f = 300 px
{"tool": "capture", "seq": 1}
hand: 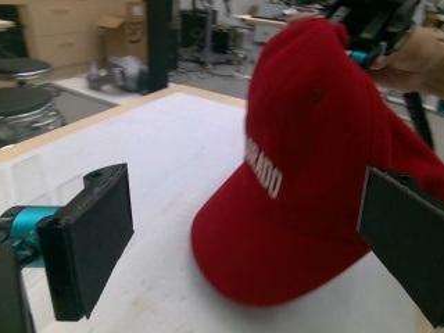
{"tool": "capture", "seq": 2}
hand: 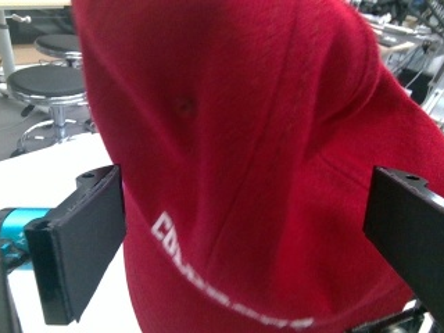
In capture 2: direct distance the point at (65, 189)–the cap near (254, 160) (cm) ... 37.7
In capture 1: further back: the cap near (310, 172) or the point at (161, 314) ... point at (161, 314)
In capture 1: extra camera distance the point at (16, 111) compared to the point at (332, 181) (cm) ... 89.5
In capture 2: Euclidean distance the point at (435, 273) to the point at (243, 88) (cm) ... 6.7
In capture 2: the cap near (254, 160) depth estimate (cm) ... 9.0
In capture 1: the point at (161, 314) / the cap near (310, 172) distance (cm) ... 16.3
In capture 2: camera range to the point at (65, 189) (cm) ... 39.6
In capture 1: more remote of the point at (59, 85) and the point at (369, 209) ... point at (59, 85)
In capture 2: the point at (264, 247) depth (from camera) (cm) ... 9.7
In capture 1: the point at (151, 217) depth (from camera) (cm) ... 33.9
